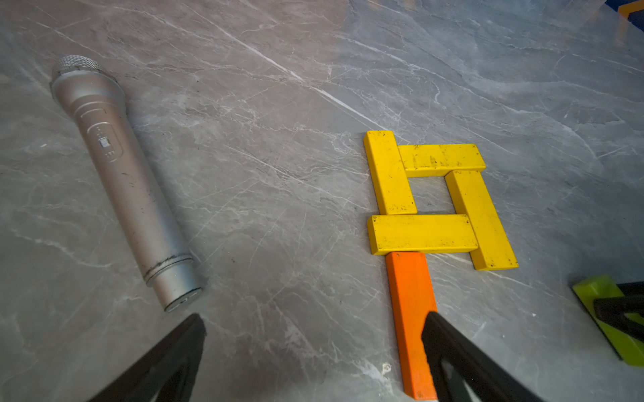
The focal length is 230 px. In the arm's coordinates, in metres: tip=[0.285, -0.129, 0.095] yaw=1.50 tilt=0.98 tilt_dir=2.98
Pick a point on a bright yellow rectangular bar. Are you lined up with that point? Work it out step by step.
Bright yellow rectangular bar: at (426, 233)
Spot straight below the gripper: (301, 327)
Offset right in the picture ≈ 0.105 m
Offset up in the picture ≈ 0.067 m
Picture right, in the arm's axes = (cos(yaw), sin(yaw)) = (cos(1.50), sin(1.50)) = (0.071, 0.997)
Picture up, in the arm's axes = (-sin(yaw), cos(yaw)) = (-0.997, 0.071)
Move = offset right · picture right + offset up · picture up = 0.105 · (0.071, 0.997) + 0.067 · (-0.997, 0.071) = (-0.059, 0.109) m
New position = tip + move = (0.285, -0.129) + (-0.059, 0.109) = (0.226, -0.020) m
Distance to move = √((-0.059)² + 0.109²) = 0.124 m
Lined up (within 0.02 m)? 0.124 ≥ 0.02, so no
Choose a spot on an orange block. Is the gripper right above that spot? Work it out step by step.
Orange block: at (410, 281)
Spot straight below the gripper: (301, 327)
Offset right in the picture ≈ 0.083 m
Offset up in the picture ≈ 0.029 m
Picture right, in the arm's axes = (cos(yaw), sin(yaw)) = (cos(1.50), sin(1.50)) = (0.071, 0.997)
Picture up, in the arm's axes = (-sin(yaw), cos(yaw)) = (-0.997, 0.071)
Move = offset right · picture right + offset up · picture up = 0.083 · (0.071, 0.997) + 0.029 · (-0.997, 0.071) = (-0.023, 0.085) m
New position = tip + move = (0.285, -0.129) + (-0.023, 0.085) = (0.262, -0.044) m
Distance to move = √((-0.023)² + 0.085²) = 0.088 m
Lined up (within 0.02 m)? 0.088 ≥ 0.02, so no
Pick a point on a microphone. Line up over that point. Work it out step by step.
Microphone: at (88, 94)
Spot straight below the gripper: (301, 327)
Offset right in the picture ≈ -0.186 m
Offset up in the picture ≈ 0.161 m
Picture right, in the arm's axes = (cos(yaw), sin(yaw)) = (cos(1.50), sin(1.50)) = (0.071, 0.997)
Picture up, in the arm's axes = (-sin(yaw), cos(yaw)) = (-0.997, 0.071)
Move = offset right · picture right + offset up · picture up = -0.186 · (0.071, 0.997) + 0.161 · (-0.997, 0.071) = (-0.174, -0.174) m
New position = tip + move = (0.285, -0.129) + (-0.174, -0.174) = (0.111, -0.303) m
Distance to move = √((-0.174)² + (-0.174)²) = 0.246 m
Lined up to begin with (within 0.02 m)? 0.246 ≥ 0.02, so no
